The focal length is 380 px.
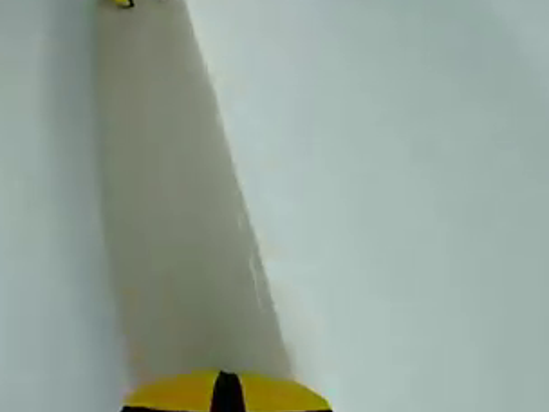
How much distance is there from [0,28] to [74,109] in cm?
12.9

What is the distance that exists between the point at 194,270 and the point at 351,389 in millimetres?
84

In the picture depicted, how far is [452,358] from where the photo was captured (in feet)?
0.506

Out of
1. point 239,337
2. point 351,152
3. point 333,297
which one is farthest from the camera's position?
point 351,152

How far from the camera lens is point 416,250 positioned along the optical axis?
0.172 m

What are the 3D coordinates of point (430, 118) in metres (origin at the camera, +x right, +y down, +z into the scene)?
(0.089, -0.049, 0.199)

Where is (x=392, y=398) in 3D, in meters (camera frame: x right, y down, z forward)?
(0.054, 0.084, 0.147)

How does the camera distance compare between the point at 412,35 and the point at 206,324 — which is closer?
the point at 206,324

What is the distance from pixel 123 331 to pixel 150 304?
0.090ft

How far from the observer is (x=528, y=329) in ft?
0.525

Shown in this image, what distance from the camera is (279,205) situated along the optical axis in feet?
0.575

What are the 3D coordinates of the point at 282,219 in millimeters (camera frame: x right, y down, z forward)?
(4, 6, 173)

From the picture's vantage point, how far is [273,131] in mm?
189

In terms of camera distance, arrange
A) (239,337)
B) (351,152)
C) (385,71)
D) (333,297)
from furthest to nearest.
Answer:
(385,71), (351,152), (333,297), (239,337)

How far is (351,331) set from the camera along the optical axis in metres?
0.157

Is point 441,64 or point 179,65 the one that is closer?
point 179,65

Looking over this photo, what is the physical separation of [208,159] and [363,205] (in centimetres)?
7.5

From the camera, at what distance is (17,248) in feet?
0.519

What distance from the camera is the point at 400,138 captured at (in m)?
0.193

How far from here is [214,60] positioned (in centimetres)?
20.4

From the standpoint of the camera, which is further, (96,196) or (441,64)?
(441,64)

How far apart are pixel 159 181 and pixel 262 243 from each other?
5.2 cm

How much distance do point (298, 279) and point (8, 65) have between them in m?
0.231
